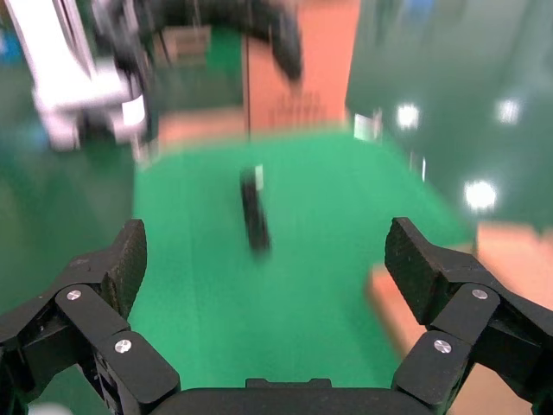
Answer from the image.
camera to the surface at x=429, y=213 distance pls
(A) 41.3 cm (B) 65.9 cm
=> (B)
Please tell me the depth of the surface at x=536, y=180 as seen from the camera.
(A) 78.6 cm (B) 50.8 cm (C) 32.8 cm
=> (A)
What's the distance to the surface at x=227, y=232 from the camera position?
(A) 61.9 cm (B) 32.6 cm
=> (A)
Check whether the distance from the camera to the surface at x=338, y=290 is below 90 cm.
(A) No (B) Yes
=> (B)
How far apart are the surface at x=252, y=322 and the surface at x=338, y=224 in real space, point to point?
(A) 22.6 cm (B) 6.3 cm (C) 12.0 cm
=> (A)
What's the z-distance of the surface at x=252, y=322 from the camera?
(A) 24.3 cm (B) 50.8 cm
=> (B)
